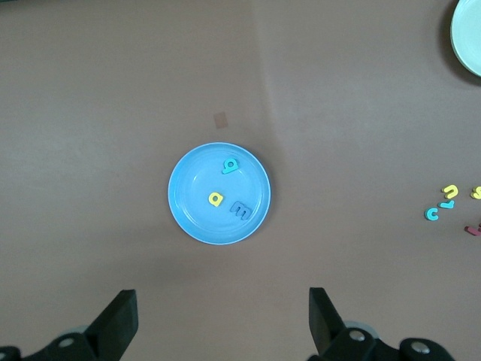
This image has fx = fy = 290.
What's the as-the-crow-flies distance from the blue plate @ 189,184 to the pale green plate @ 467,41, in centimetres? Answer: Around 59.2 centimetres, point to point.
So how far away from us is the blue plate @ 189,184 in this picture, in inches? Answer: The blue plate @ 189,184 sits about 22.5 inches away.
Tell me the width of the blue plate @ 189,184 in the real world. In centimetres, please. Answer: 19.8 centimetres wide.
